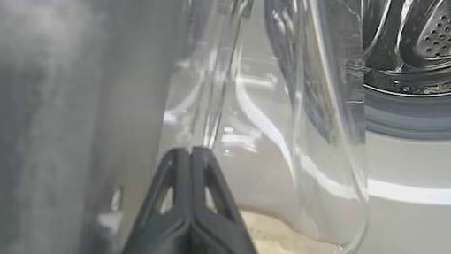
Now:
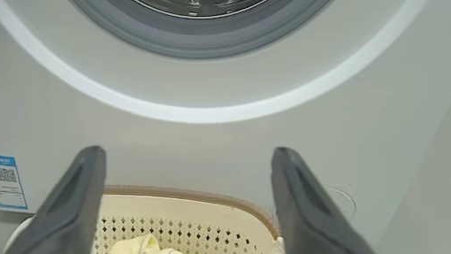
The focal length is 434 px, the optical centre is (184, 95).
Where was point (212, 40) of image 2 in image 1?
[400, 120]
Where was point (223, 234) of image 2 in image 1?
out of view
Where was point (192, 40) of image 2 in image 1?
[379, 114]
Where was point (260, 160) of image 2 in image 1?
[409, 243]
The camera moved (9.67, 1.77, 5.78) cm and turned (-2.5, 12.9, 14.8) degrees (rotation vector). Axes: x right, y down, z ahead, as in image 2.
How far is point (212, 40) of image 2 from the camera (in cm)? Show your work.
Same point in image 1: (400, 120)
Lens distortion: small
Corrected for the turn = (400, 120) rotated by (2.5, -12.9, -14.8) degrees = (287, 60)
Shift in x = 287 - 212 = 75 px
Pixels from centre = 287 - 184 = 103 px
Depth = (focal length · move right - pixels from centre · move ahead) / shift = (434 · 9.67 - 103 · 5.78) / 75 = (4196.78 - 595.34) / 75 = 3601.44 / 75 = 48.0 cm
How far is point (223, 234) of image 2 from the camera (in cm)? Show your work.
Same point in image 1: out of view, so can't triangulate
Estimated depth ≈ 53.6 cm
